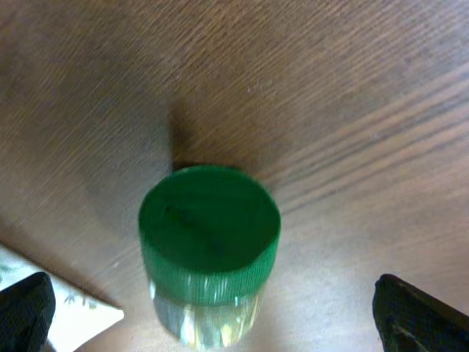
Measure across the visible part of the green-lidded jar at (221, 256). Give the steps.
True span ≈ 5.9 cm
Edges: (143, 256), (275, 256)
Span in the image = 275 - 143 = 132 px
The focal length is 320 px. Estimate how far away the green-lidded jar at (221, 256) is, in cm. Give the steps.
Distance from the camera = focal length * true span / span in the image = 320 * 5.9 / 132 = 14.3 cm
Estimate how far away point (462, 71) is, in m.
0.121
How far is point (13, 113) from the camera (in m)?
0.163
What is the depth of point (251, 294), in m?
0.143
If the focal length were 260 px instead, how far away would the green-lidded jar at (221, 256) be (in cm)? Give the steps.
Distance from the camera = focal length * true span / span in the image = 260 * 5.9 / 132 = 11.6 cm
